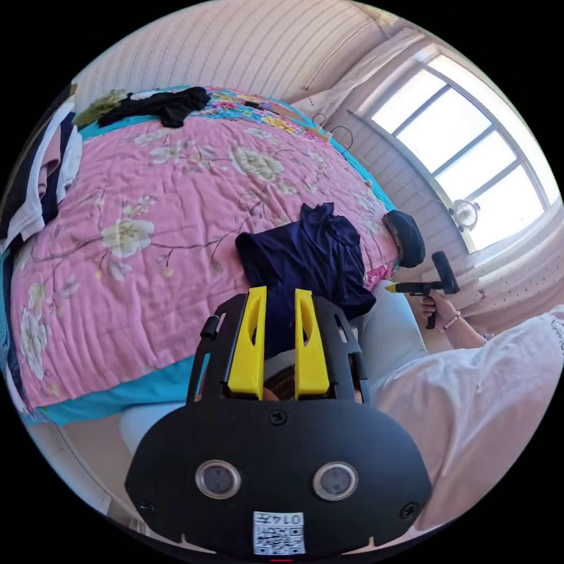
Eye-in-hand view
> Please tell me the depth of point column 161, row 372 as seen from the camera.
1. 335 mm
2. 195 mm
2
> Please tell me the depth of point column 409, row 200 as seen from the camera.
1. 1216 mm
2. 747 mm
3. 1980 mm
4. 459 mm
1
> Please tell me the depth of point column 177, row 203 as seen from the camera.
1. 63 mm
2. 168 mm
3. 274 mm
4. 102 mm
3
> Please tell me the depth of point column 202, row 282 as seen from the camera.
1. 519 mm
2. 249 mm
2
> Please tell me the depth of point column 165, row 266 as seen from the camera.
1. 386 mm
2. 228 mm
2
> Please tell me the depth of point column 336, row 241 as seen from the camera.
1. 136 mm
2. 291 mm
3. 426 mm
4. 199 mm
3
